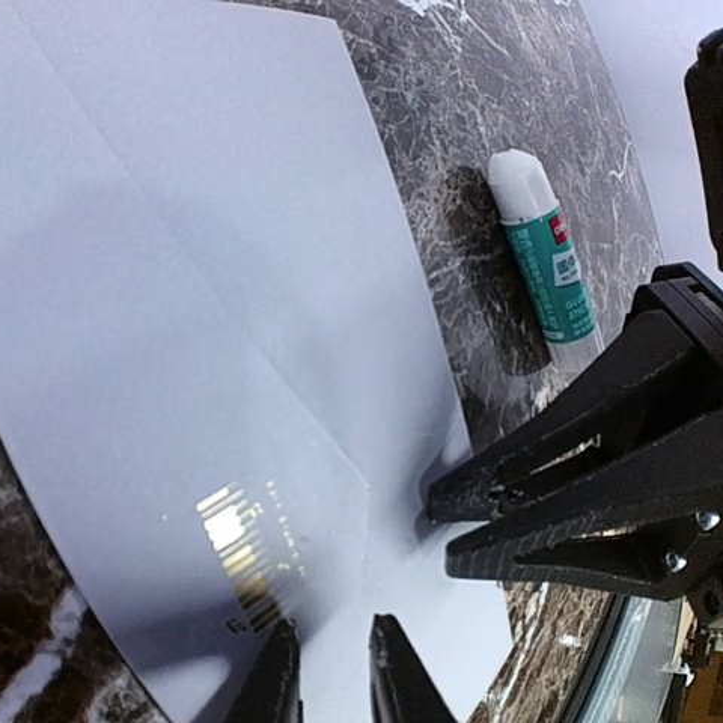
Which way, right or left, is the wrong direction to pan the camera to centre the envelope?
Right

Suppose the arm on whichever side of the frame is closer handles the envelope. Is that the right-side arm?
No

